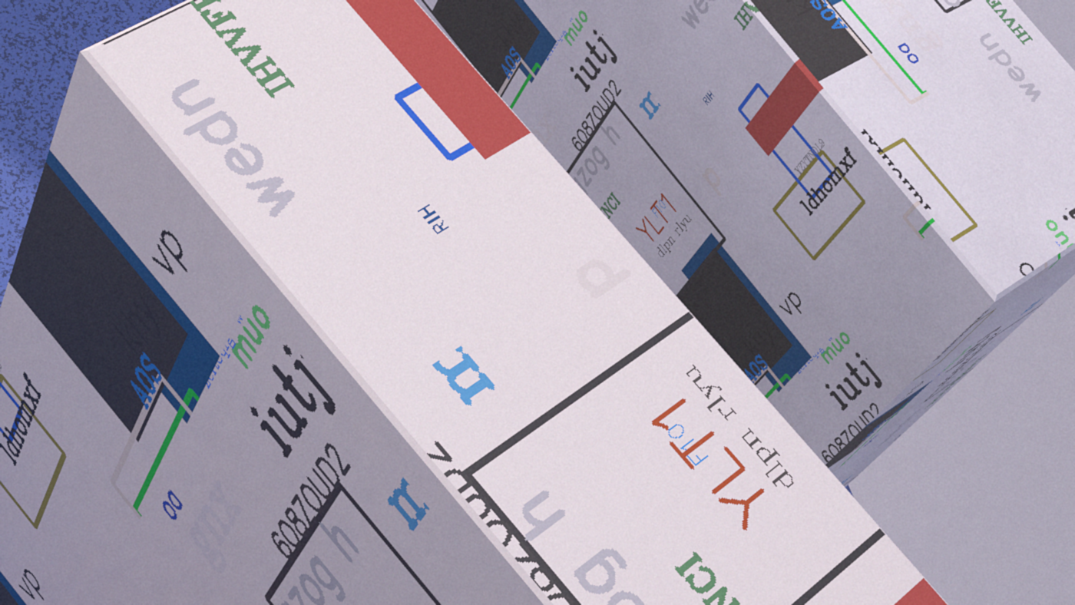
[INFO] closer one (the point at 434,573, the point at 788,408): The point at 434,573.
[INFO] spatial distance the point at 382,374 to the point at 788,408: 147 mm.
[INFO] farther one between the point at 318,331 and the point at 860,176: The point at 860,176.
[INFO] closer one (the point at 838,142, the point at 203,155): The point at 203,155.
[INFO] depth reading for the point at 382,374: 328 mm.
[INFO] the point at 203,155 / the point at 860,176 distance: 135 mm.
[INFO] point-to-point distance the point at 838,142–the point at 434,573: 127 mm.
